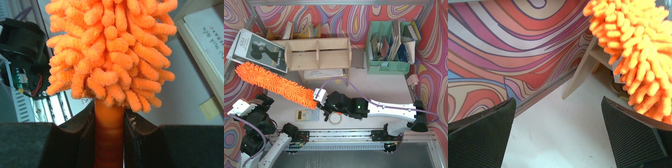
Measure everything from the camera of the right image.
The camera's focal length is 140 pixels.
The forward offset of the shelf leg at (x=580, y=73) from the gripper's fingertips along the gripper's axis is 9.1 inches.
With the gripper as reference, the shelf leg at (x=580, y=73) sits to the right.
